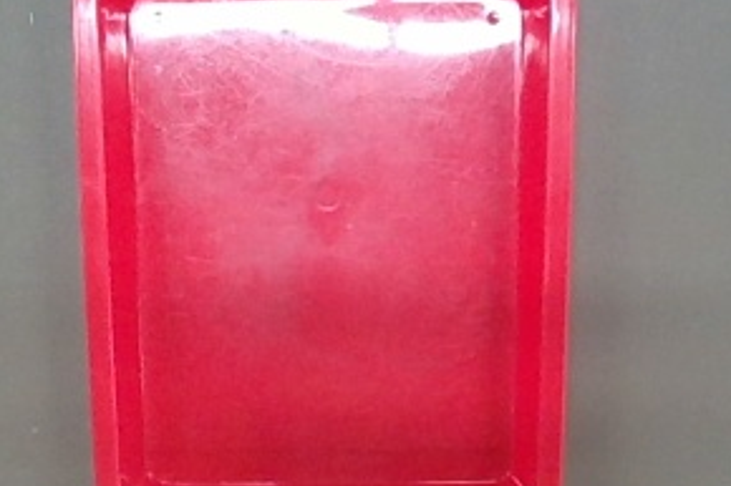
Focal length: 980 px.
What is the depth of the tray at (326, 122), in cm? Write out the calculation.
True size: about 26.5 cm
Edge pixels: (84, 239), (568, 239)
Apparent size = 568 - 84 = 484 px
Distance = focal length * true size / apparent size = 980 * 26.5 / 484 = 53.7 cm
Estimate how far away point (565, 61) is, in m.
0.52
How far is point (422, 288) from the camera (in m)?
0.57
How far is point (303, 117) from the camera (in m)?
0.55
